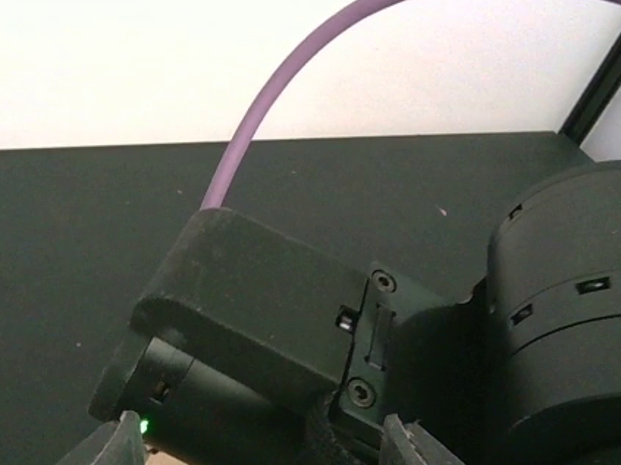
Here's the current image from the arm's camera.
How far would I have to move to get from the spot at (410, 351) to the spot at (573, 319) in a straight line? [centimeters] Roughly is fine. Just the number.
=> 4
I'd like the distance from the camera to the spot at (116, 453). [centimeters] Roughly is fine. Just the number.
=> 8
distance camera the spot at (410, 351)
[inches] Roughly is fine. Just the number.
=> 6
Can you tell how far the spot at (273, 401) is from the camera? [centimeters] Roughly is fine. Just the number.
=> 13
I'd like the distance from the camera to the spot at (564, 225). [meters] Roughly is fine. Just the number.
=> 0.13
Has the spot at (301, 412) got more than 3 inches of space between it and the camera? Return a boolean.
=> true
